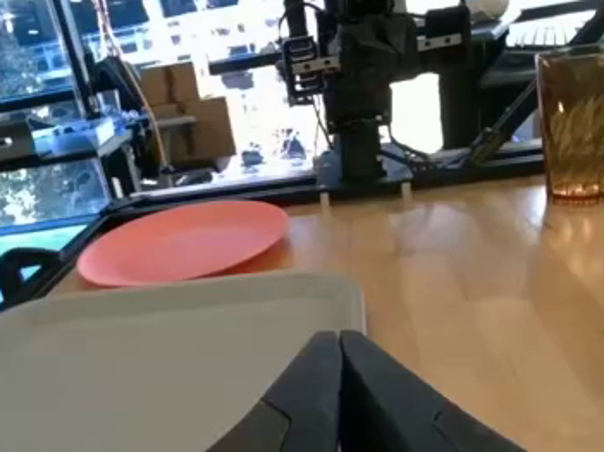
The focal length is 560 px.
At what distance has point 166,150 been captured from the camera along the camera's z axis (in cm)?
295.2

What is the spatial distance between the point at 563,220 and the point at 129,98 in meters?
2.596

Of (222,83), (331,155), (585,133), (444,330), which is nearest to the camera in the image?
(444,330)

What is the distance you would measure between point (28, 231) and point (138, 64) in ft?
4.286

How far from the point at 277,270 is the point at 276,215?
6.47 inches

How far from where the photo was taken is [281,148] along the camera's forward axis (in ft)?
10.298

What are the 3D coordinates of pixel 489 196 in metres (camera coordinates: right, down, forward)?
(0.225, -0.034, 0.682)

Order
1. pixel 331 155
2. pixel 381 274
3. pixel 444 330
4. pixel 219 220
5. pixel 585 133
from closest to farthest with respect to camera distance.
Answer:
pixel 444 330 → pixel 381 274 → pixel 585 133 → pixel 219 220 → pixel 331 155

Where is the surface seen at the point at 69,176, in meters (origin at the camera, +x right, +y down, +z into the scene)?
(-1.420, -0.303, 3.366)

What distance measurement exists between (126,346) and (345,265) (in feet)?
0.734

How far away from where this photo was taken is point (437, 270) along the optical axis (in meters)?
0.519

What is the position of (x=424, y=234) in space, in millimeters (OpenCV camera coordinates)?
(130, 10, 603)

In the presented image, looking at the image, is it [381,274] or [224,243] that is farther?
[224,243]

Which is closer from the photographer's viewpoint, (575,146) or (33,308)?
(33,308)

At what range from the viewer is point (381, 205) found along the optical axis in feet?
2.337

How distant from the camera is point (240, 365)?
0.420 m

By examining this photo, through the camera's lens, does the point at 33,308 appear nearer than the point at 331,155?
Yes

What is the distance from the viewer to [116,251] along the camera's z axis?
0.685 meters

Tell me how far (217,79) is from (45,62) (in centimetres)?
102.8

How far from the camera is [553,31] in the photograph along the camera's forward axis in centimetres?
117.1

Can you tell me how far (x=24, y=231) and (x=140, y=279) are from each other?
3.240 meters

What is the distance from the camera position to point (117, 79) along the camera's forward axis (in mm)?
2808

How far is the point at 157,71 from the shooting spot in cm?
285.2
